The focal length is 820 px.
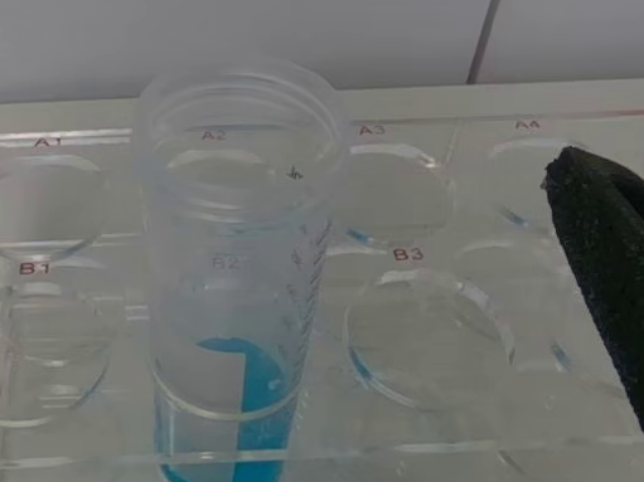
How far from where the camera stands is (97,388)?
21.6cm

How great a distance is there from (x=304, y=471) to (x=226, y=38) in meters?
0.163

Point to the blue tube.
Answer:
[231,280]

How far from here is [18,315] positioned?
22.8cm

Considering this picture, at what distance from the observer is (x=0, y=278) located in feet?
0.765

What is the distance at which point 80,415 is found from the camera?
214mm

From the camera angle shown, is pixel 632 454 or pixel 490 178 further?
pixel 490 178

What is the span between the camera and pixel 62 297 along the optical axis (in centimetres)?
22.8

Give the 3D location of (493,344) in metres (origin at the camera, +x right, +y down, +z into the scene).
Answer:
(0.046, 0.029, 0.244)

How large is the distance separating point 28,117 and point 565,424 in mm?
210

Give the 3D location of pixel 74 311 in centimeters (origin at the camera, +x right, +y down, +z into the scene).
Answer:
(-7.1, 2.0, 22.6)

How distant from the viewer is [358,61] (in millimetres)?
324

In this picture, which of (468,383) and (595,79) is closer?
(468,383)

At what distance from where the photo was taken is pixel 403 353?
241 mm

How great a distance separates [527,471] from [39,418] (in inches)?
5.11

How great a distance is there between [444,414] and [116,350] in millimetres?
91

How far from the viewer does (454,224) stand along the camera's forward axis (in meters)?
0.268

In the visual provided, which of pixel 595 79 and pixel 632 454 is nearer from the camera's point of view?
pixel 632 454
